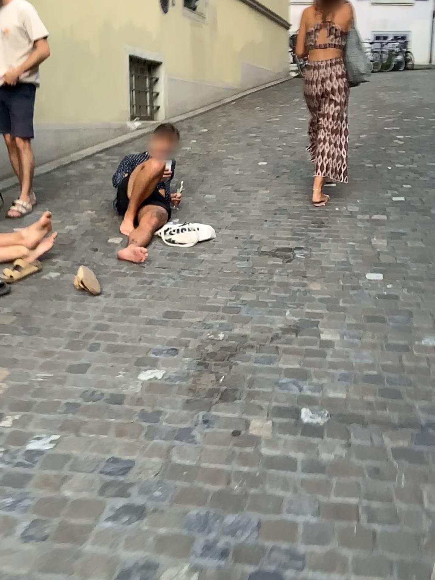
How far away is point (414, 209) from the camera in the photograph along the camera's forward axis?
4.81m

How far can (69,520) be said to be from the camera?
73.2 inches

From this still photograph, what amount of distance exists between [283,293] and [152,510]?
5.67ft

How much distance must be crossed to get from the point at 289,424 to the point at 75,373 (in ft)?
2.84

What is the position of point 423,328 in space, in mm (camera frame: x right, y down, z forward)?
(915, 170, 3045)

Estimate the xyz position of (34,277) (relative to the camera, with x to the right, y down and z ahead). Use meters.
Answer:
(-1.00, -0.07, 3.67)

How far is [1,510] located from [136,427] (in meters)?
0.54

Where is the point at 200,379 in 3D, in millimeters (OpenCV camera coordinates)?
(-66, 343, 2608)

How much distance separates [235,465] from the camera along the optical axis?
2106 millimetres

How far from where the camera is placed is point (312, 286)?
352 centimetres

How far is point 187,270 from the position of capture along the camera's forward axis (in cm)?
376

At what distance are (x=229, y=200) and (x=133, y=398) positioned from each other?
2643mm

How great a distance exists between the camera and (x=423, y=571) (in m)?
1.71

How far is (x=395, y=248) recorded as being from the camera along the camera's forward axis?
407cm

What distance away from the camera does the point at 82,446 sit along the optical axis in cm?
218

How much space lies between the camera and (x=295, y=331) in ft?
9.91

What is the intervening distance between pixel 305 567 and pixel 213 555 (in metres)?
0.23
